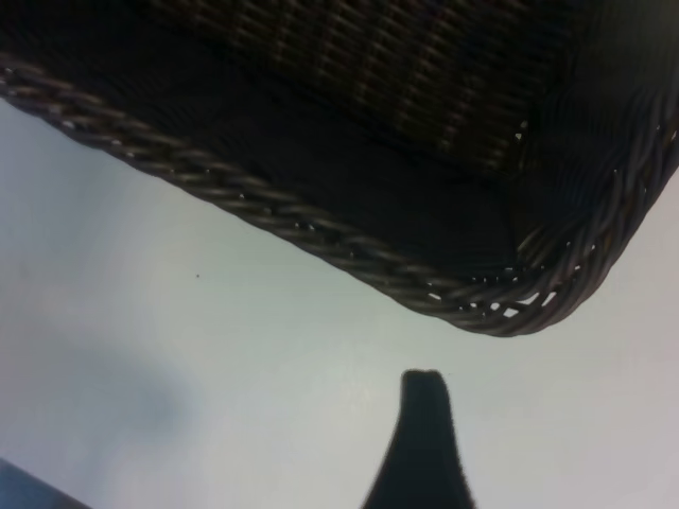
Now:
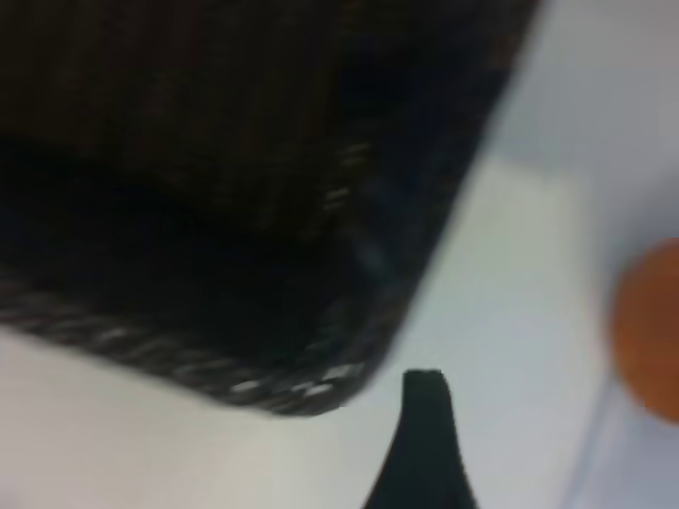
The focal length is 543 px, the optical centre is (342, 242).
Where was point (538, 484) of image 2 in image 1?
out of view
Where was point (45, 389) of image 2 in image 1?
[166, 302]
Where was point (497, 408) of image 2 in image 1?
[616, 386]
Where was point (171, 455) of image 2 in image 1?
[276, 381]
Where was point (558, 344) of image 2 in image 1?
out of view
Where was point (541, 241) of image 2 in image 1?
out of view
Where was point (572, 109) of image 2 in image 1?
out of view
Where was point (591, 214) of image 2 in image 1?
out of view
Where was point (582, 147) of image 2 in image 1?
out of view
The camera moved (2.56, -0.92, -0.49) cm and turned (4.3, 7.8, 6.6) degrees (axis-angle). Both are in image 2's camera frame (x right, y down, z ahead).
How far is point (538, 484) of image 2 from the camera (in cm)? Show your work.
In image 1: out of view, so can't triangulate
Estimated depth ≈ 29.1 cm
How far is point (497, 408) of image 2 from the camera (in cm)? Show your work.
In image 1: (616, 386)
Lens distortion: small
With the camera's turn undone = (616, 386) rotated by (-4.3, -7.8, -6.6) degrees = (549, 393)
Parallax in x = 549 − 497 = 52 px
Pixels from centre = 549 − 342 = 207 px
Depth = (focal length × move right − pixels from centre × move ahead) ÷ parallax = (543 × 2.56 − 207 × (-0.49)) ÷ 52 = (1390.08 − (-101.43)) ÷ 52 = 1491.51 ÷ 52 = 28.7 cm
